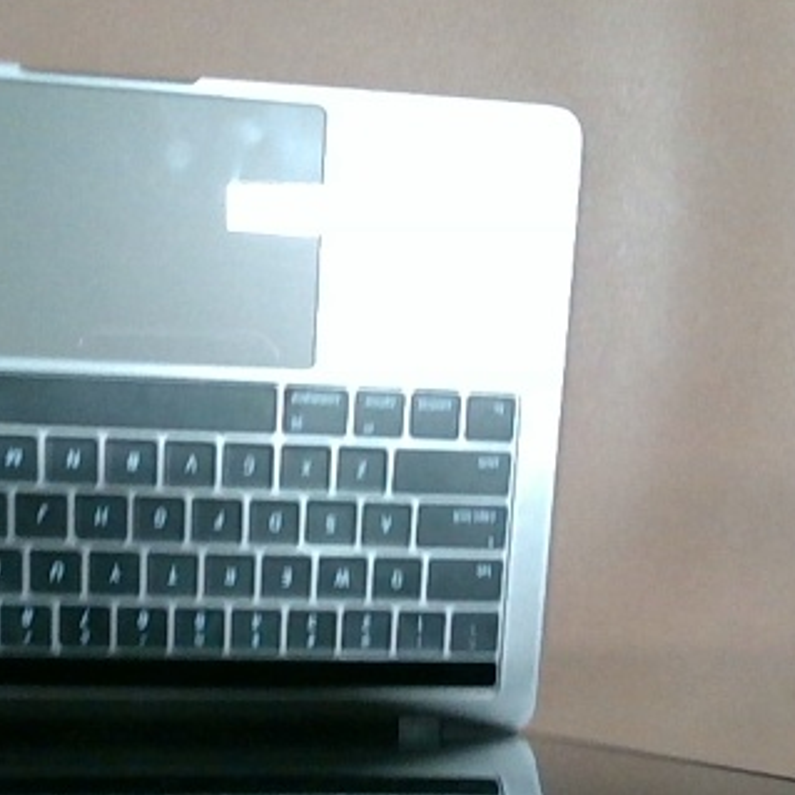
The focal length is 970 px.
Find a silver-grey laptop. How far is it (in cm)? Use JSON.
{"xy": [21, 387], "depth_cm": 30.4}
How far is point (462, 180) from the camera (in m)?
0.312
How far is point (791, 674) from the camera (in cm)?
35.6
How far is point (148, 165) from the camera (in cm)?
30.0
